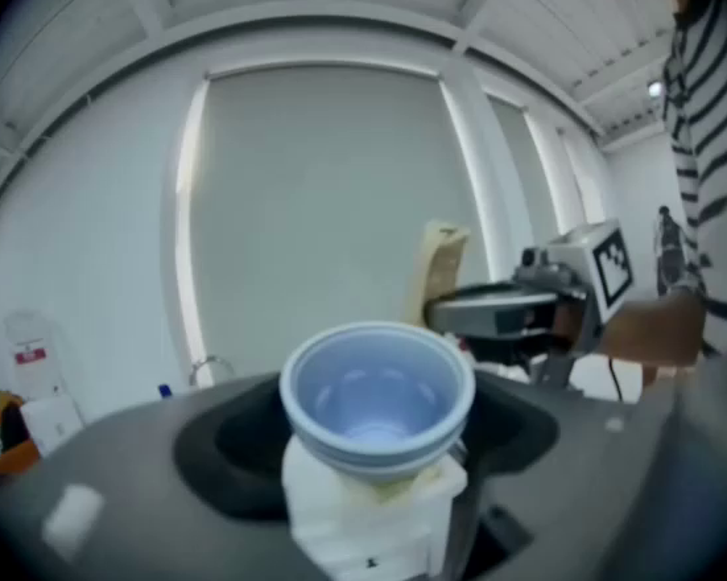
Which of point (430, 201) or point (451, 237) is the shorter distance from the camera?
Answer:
point (451, 237)
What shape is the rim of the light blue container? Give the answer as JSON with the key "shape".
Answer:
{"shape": "round"}
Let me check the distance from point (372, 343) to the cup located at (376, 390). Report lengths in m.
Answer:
0.025
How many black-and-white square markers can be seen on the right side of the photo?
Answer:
There is one black-and-white square marker.
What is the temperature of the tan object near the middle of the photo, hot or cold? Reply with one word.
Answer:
Unknown
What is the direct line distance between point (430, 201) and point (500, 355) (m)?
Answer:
0.947
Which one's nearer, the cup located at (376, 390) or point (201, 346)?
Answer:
cup located at (376, 390)
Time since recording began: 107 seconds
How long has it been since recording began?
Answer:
107 seconds
